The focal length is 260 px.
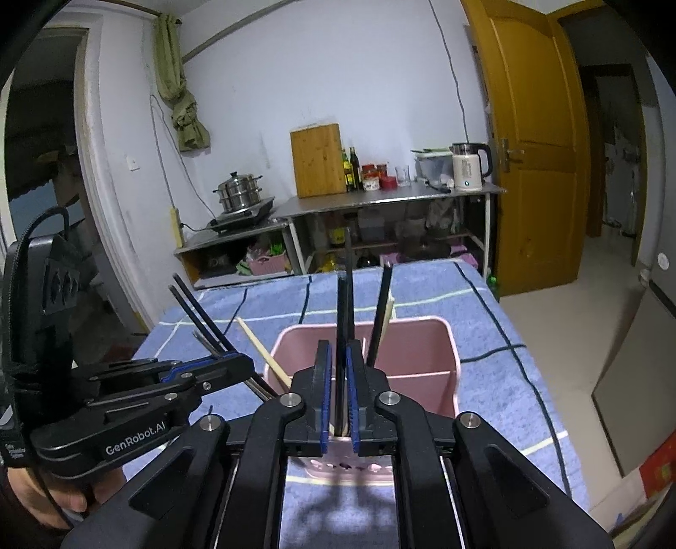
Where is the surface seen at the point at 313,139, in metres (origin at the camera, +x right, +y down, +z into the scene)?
(-0.130, -0.863, 1.387)

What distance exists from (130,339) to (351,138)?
2350 mm

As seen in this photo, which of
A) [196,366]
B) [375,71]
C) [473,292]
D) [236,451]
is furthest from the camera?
[375,71]

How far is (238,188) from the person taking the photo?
1.294m

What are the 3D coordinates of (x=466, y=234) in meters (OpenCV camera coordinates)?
(0.787, -0.299, 1.410)

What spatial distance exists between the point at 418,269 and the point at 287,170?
4.235 feet

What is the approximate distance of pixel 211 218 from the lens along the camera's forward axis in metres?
1.674

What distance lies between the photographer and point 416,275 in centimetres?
52.9

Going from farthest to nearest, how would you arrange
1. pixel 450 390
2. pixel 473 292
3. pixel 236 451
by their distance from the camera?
1. pixel 473 292
2. pixel 450 390
3. pixel 236 451

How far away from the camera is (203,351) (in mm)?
444

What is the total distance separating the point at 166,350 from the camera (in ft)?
1.514

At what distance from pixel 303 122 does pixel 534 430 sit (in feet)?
5.582

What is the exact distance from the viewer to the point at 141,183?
1.039m

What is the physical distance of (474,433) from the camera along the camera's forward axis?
59 mm

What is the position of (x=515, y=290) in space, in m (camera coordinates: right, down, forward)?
(1.159, 0.042, 1.391)

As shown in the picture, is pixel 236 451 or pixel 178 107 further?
pixel 178 107

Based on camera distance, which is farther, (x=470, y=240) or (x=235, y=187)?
(x=470, y=240)

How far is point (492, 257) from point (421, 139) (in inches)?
32.90

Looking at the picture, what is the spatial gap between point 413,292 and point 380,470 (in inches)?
13.62

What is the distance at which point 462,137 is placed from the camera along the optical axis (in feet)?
4.273

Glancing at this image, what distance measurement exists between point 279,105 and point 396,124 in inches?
28.59

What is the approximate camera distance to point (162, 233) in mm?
1208
